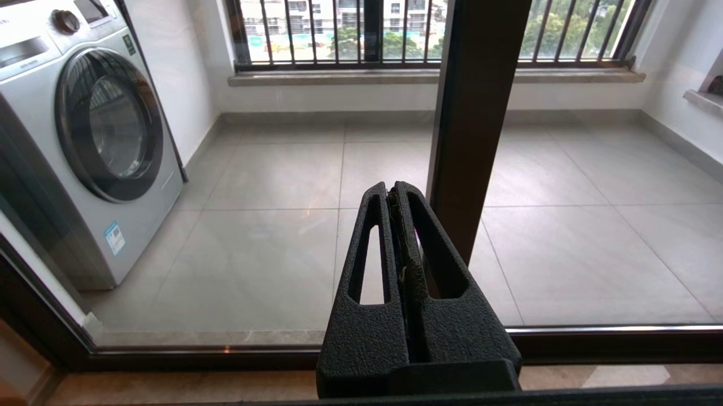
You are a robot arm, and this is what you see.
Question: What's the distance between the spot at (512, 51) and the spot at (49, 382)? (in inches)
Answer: Roughly 51.2 in in a straight line.

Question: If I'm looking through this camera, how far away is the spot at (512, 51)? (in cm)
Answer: About 45.8 cm from the camera.

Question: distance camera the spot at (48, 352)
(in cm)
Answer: The spot at (48, 352) sits about 94.6 cm away.

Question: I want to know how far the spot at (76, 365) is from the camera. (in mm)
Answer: The spot at (76, 365) sits about 1006 mm away.

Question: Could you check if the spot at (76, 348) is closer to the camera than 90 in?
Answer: Yep

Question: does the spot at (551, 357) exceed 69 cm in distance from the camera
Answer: Yep

